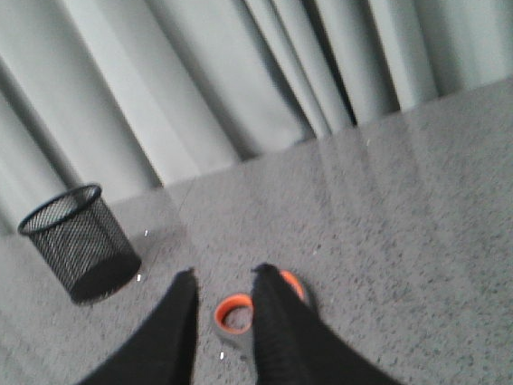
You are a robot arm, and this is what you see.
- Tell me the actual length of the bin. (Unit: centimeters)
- Approximately 12.4 centimetres.
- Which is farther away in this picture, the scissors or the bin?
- the bin
